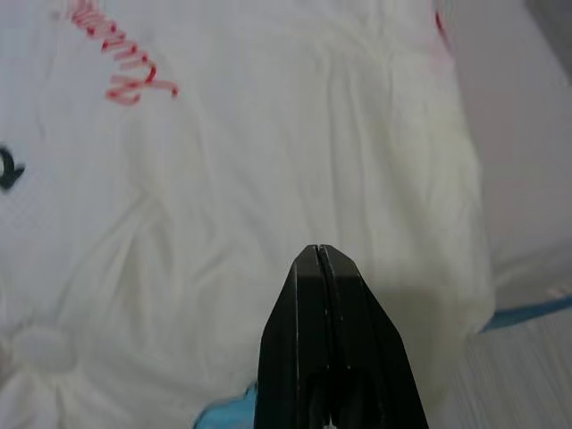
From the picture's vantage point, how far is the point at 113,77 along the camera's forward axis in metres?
0.261

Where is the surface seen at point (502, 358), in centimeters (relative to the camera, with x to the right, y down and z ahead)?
(36.1, 24.2, 60.6)

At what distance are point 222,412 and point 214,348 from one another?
44 mm

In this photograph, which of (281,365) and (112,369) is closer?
(281,365)

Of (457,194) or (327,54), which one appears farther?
(327,54)

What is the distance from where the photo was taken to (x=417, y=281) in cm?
19.3

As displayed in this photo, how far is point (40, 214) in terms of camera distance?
0.705ft

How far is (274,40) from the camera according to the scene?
0.266m

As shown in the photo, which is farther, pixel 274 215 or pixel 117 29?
pixel 117 29

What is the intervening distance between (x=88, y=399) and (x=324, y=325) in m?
0.204

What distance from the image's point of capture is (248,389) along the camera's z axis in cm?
20.7

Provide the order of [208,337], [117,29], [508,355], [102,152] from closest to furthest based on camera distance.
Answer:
1. [208,337]
2. [102,152]
3. [117,29]
4. [508,355]

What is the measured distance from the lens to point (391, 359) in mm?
70

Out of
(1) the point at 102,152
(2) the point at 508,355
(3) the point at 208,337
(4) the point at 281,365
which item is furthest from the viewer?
(2) the point at 508,355

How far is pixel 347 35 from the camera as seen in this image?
0.267m

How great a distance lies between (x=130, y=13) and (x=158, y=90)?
3.81 inches

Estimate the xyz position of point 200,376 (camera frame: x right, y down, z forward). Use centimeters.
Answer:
(-4.8, 9.2, 20.4)

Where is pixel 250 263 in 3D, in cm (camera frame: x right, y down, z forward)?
(-1.9, 2.7, 20.0)

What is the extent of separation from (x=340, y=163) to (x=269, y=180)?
4.4 cm

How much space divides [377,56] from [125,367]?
0.257m

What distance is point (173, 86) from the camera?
254 millimetres

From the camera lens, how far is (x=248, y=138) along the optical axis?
0.751ft

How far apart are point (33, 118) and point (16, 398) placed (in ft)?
0.570
